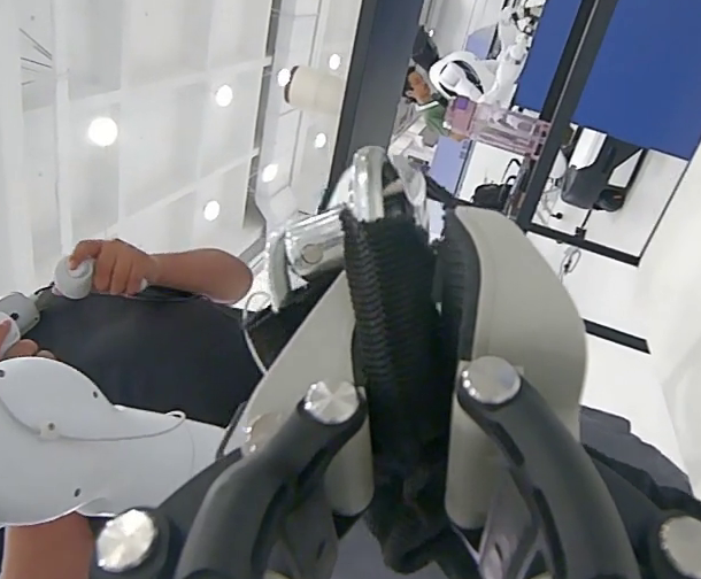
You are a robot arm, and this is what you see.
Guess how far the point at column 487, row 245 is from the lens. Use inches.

3.9 inches.

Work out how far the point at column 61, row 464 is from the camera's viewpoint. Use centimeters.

41.4 centimeters.

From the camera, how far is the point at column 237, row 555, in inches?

2.7 inches.

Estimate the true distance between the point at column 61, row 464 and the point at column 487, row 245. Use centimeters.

40.8 centimeters.

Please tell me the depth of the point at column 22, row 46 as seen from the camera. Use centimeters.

421.6 centimeters.

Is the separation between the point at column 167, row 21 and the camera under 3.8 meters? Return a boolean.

False

